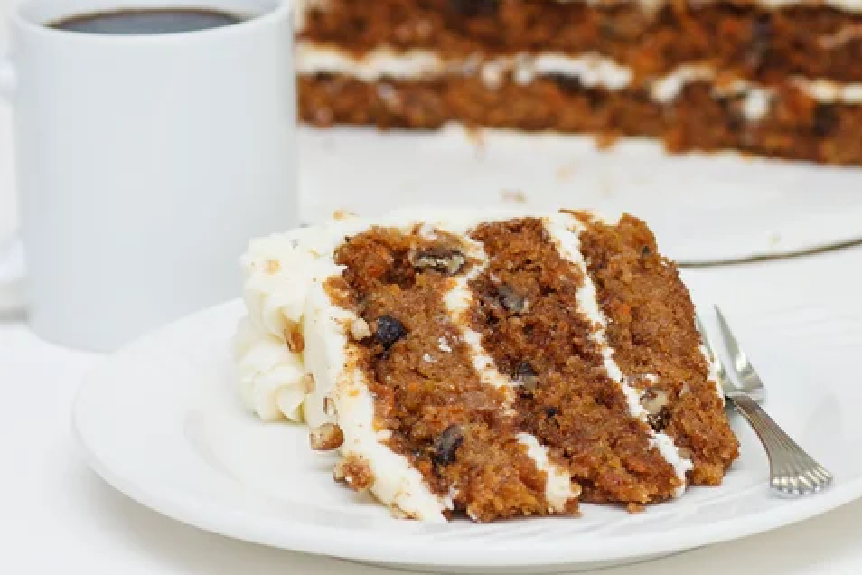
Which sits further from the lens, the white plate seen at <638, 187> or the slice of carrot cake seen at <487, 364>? the white plate
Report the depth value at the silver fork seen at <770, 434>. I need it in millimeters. ~668 mm
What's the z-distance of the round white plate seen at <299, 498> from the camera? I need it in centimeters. ~66.1 cm
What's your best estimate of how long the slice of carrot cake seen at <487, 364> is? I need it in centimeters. ~11.8 cm
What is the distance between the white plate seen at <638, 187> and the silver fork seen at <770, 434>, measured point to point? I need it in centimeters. ~31.8 cm
